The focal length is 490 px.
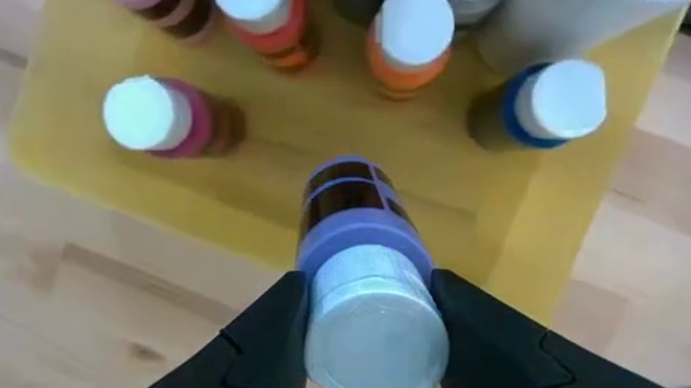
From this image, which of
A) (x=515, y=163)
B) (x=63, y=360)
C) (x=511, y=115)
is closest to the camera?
(x=511, y=115)

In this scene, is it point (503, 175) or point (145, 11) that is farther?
point (503, 175)

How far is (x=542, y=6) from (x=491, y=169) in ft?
0.374

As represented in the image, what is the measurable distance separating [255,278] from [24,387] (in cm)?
16.6

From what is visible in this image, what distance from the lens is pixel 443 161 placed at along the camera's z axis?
0.272 m

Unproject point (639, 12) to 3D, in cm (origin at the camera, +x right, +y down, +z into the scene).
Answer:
(8.5, -5.2, 14.5)

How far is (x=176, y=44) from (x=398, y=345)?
9.53 inches

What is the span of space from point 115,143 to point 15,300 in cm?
11.8

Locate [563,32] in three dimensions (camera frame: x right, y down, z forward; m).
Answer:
(0.076, -0.056, 0.173)

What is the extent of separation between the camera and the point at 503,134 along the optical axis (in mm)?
208

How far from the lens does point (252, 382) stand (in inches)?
2.41

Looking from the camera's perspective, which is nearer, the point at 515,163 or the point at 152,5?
the point at 152,5

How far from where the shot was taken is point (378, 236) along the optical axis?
107 millimetres

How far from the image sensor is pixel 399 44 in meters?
0.171

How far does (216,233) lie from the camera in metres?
0.283

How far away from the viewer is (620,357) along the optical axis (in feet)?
0.901

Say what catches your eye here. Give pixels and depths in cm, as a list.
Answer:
- translucent yellow rectangular tray (562, 271): 21.3 cm

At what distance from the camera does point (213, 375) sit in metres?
0.062
